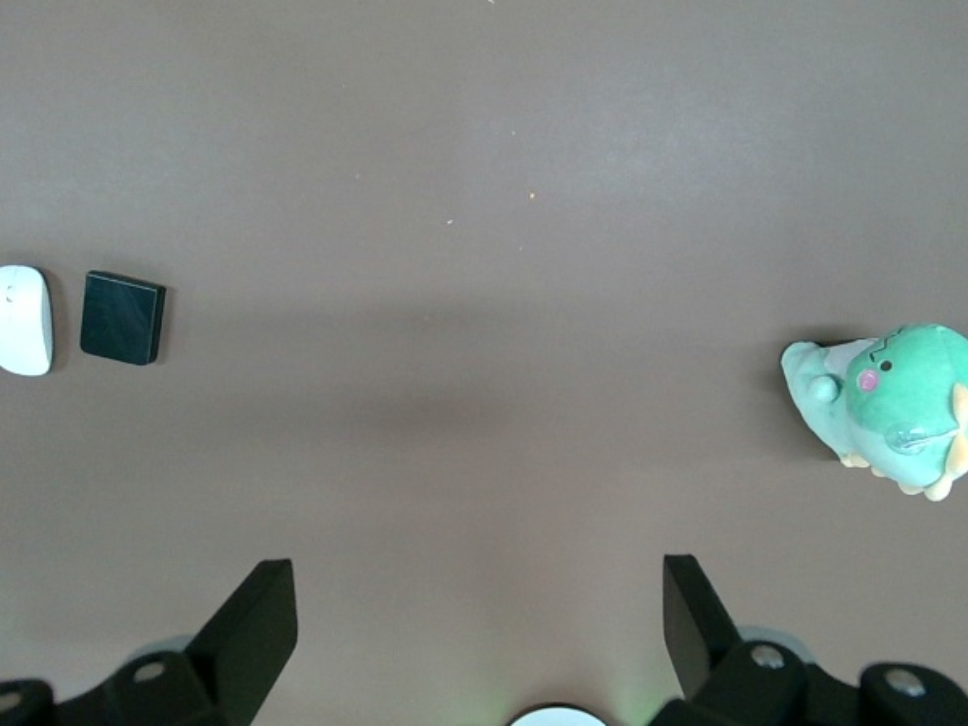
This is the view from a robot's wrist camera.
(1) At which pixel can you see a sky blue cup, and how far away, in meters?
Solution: I can't find the sky blue cup in this picture.
(2) How far apart are the jaw tips and the green dinosaur plush?
Solution: I estimate 0.407 m.
